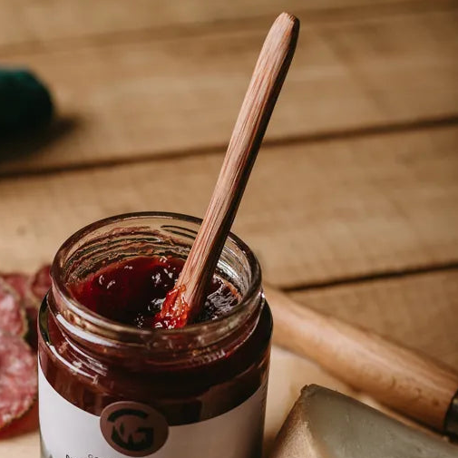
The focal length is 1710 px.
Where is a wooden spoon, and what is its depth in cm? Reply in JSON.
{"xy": [234, 175], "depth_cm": 48.9}
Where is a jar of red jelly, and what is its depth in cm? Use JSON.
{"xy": [151, 385], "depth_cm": 49.1}
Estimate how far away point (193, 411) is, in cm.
49.6
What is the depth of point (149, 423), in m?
0.50
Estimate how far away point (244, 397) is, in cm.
50.7
